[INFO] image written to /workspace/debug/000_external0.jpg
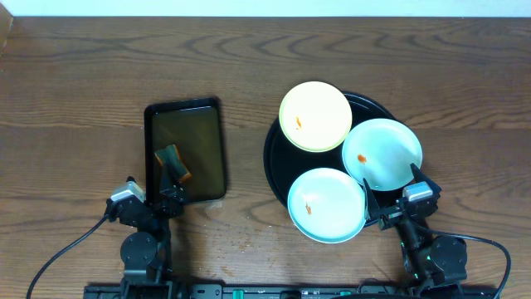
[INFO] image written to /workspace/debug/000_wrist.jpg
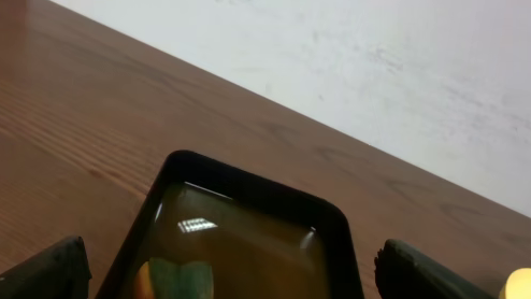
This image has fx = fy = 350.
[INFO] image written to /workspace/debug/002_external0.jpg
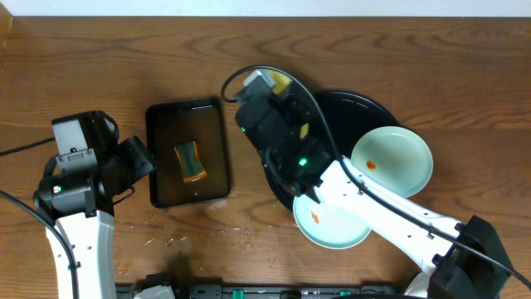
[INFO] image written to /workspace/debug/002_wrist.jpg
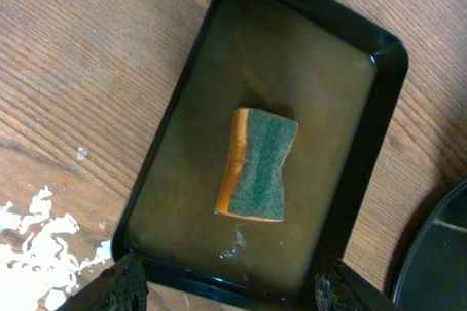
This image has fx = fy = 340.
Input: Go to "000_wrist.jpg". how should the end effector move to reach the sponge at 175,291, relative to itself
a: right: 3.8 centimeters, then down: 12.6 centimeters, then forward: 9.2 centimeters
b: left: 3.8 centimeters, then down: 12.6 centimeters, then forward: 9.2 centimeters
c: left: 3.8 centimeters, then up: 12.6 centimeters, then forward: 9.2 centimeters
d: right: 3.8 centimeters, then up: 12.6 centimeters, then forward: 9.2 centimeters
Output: b: left: 3.8 centimeters, then down: 12.6 centimeters, then forward: 9.2 centimeters
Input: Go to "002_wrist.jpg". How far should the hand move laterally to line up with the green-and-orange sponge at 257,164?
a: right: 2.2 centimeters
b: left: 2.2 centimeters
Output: a: right: 2.2 centimeters
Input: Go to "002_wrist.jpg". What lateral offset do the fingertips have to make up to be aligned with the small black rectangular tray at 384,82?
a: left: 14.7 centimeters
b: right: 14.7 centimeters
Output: b: right: 14.7 centimeters
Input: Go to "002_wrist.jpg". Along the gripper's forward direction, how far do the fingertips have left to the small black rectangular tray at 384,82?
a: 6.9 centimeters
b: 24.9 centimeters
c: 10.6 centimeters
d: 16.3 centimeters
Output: b: 24.9 centimeters
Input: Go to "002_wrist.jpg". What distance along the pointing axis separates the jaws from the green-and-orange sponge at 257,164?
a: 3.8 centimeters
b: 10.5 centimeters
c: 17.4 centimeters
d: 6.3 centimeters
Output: c: 17.4 centimeters
